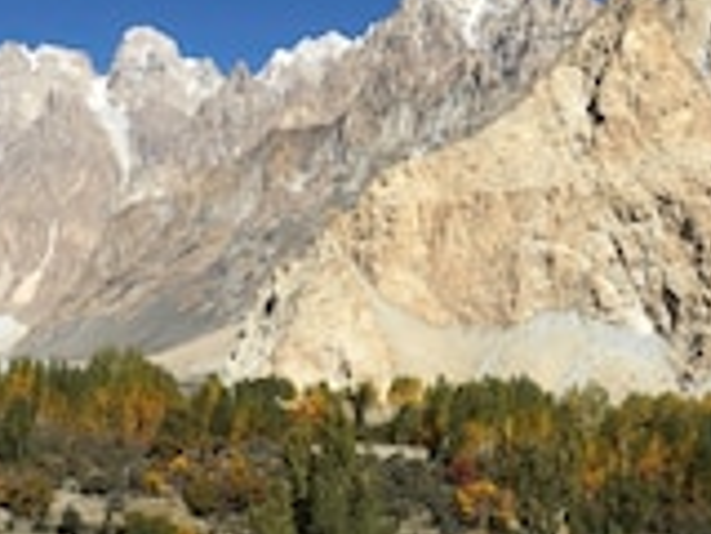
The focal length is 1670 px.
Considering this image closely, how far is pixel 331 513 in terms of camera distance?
3322 centimetres

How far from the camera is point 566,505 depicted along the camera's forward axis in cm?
5256

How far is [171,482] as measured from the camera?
2820 inches

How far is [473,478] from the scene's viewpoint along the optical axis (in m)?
73.4

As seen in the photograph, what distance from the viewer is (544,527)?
4812 centimetres

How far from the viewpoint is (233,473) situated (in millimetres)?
69116

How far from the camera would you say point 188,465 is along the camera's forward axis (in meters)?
73.1

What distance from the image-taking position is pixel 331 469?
3596 centimetres
